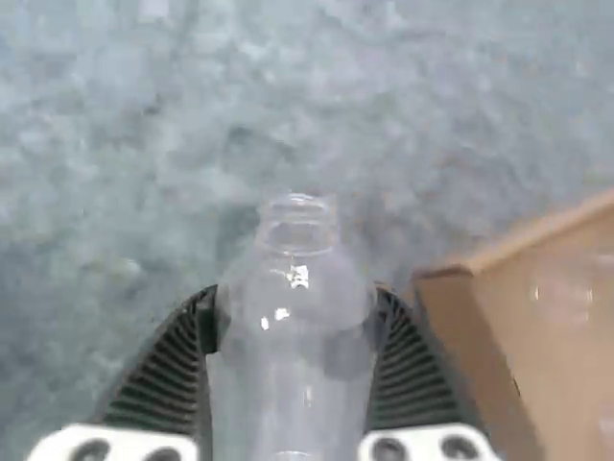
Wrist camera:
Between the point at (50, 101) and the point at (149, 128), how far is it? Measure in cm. Straight line: 4.8 centimeters.
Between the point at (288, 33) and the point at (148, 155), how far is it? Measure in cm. Straight line: 10.1 centimeters.
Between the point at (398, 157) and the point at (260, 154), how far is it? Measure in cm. Straight line: 7.5 centimeters.
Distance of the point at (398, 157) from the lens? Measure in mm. 236 millimeters from the camera.
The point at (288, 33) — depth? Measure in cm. It's 23.8 centimeters away.
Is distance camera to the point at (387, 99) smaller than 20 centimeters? no
